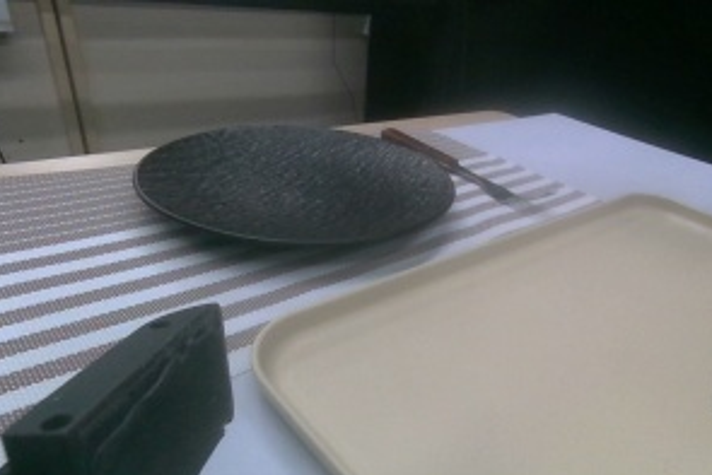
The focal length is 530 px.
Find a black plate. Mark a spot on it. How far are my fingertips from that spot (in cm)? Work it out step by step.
Where the fingertips would meet: at (467, 324), depth ≈ 11.4 cm
Black plate: at (300, 186), depth ≈ 37.9 cm
Ahead = object depth − fingertip depth = 37.9 − 11.4 = 26.5 cm
Right of the fingertips ≈ -9.8 cm
Down from the fingertips ≈ -8.2 cm
Straight-line distance = √(ahead² + right² + down²) = √(26.5² + (-9.8)² + (-8.2)²) = 29.4 cm
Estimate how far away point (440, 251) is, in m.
0.335
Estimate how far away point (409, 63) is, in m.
1.576
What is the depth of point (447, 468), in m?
0.191
